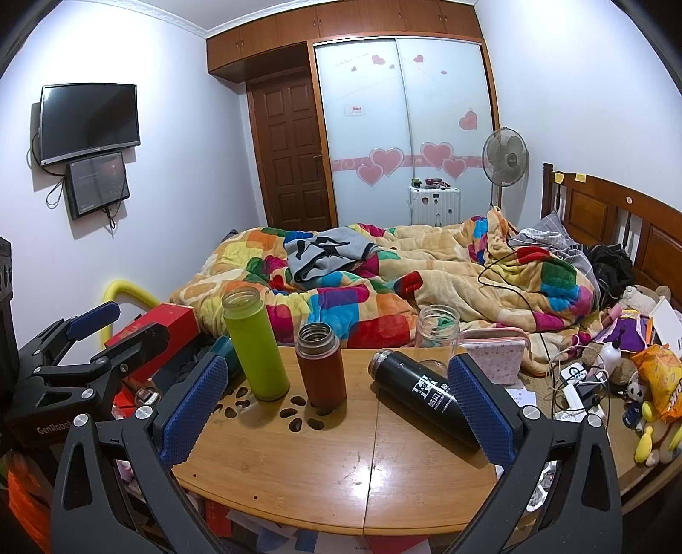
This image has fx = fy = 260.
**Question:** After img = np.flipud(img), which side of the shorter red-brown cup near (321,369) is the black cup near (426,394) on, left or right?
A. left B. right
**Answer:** B. right

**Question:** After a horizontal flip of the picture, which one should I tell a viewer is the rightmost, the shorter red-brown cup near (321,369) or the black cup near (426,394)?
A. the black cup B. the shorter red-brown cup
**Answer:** B. the shorter red-brown cup

